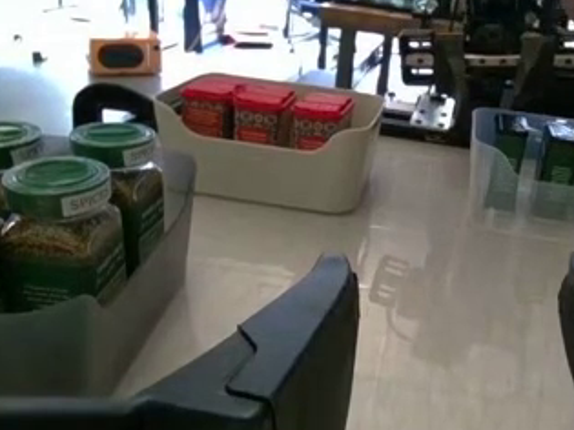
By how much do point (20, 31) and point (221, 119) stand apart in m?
3.677

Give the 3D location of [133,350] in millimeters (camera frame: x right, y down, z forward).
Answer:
(-91, 83, 393)

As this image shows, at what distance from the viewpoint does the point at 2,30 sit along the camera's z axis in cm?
382.9

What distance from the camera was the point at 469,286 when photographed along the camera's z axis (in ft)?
1.669

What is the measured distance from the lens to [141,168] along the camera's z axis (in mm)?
375

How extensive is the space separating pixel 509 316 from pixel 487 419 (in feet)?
0.426

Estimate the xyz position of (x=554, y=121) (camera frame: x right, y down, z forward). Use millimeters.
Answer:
(296, -104, 612)

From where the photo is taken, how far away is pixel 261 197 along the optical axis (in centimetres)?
64.3

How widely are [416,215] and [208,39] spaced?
3.254 metres

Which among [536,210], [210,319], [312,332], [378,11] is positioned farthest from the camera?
[378,11]

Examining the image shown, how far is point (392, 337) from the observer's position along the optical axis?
0.437 metres

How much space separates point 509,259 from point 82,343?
1.301 ft

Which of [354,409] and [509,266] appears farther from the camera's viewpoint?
[509,266]

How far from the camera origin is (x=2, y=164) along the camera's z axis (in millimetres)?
354

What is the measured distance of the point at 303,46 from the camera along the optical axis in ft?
11.839

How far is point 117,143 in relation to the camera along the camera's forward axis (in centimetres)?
37.5

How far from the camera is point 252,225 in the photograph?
0.612 m

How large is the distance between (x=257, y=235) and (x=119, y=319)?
0.823 ft

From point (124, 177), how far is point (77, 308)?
0.297 ft

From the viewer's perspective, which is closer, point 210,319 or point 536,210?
point 210,319

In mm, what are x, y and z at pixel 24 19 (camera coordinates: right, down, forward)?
(-1593, -1221, 3947)

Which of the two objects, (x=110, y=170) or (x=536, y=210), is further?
(x=536, y=210)

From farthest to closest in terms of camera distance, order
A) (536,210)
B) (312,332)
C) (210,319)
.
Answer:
(536,210) → (210,319) → (312,332)
